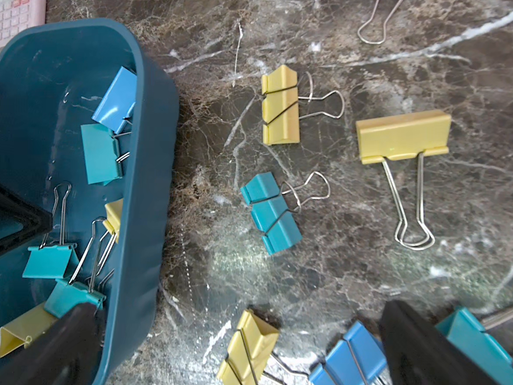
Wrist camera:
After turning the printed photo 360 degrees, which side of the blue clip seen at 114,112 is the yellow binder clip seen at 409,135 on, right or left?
right
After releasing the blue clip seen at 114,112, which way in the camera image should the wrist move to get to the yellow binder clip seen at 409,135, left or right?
right
